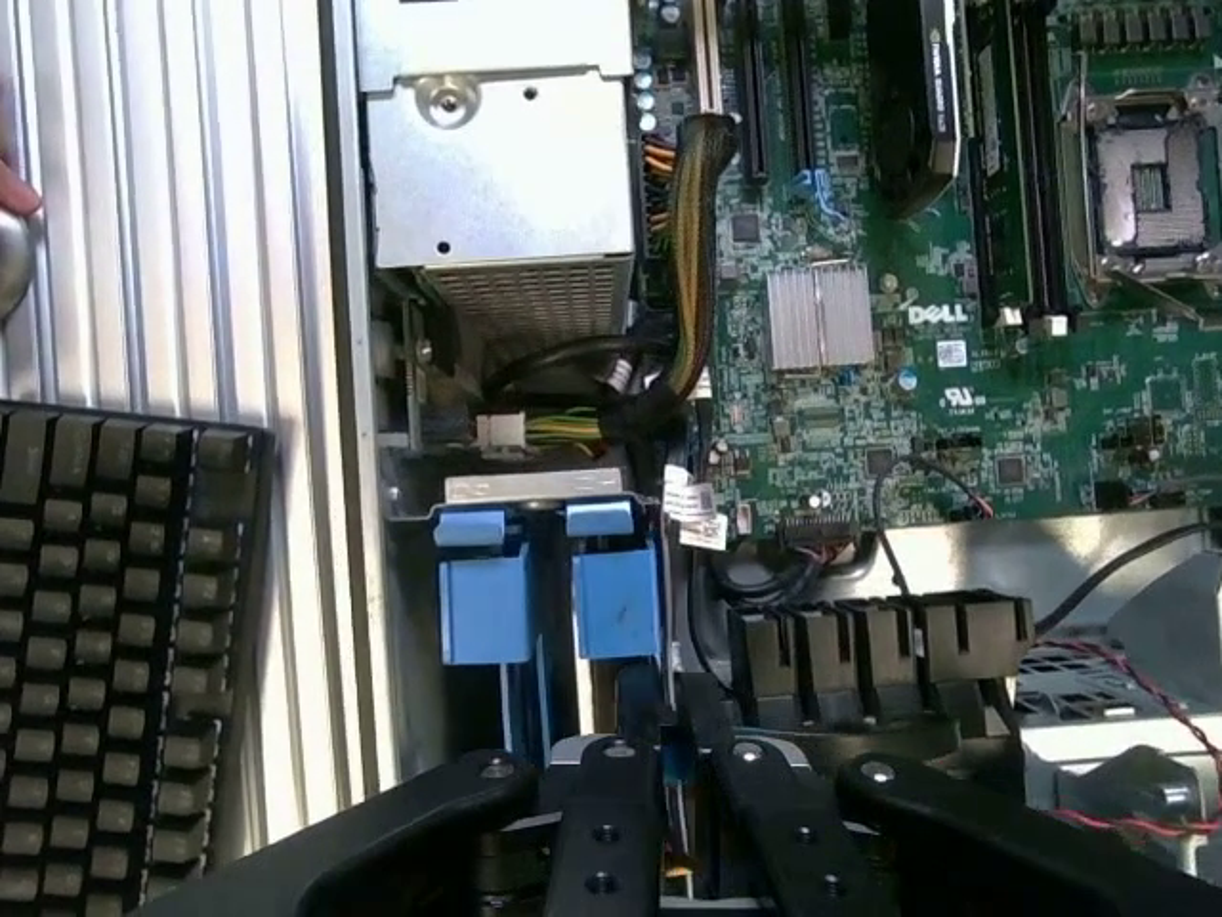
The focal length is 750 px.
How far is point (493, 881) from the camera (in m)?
0.096
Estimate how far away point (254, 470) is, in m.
0.326
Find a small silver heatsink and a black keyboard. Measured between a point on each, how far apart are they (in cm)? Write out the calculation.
Small silver heatsink: pixel (821, 325), depth ≈ 32.3 cm
Black keyboard: pixel (134, 516), depth ≈ 31.4 cm
Offset in the image plane ≈ 30.3 cm
Depth offset = 32.3 − 31.4 = 0.9 cm
Total distance = √(offset in the image plane² + depth offset²) = √(30.3² + 0.9²) = 30.3 cm
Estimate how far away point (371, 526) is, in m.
0.176
